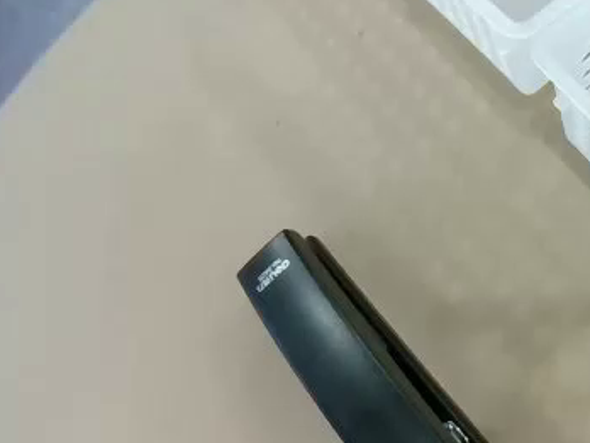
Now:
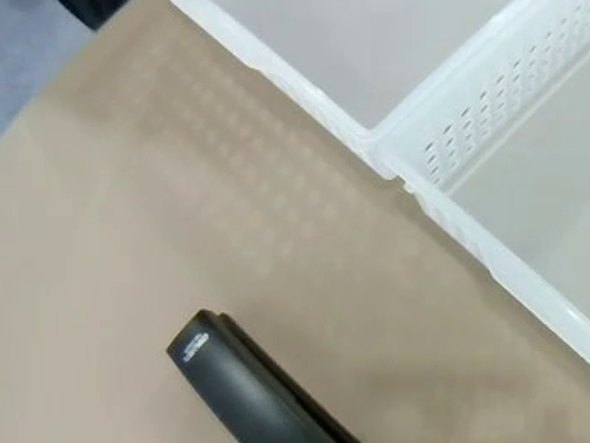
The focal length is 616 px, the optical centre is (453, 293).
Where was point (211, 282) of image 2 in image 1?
[302, 198]
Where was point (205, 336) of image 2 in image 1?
[286, 263]
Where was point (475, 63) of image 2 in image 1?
out of view
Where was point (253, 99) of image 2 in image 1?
out of view
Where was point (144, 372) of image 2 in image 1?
[212, 296]
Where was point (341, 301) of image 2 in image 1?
[457, 235]
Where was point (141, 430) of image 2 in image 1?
[201, 363]
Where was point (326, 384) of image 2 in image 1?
[427, 333]
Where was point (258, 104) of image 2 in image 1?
out of view
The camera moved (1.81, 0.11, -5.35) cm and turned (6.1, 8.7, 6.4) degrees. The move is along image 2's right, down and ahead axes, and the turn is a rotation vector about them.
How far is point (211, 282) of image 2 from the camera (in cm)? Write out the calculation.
In image 1: (302, 198)
Lens distortion: too large to triangulate
Estimated depth ≈ 30.8 cm
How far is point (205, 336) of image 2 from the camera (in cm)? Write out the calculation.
In image 1: (286, 263)
Lens distortion: too large to triangulate
Estimated depth ≈ 26.5 cm
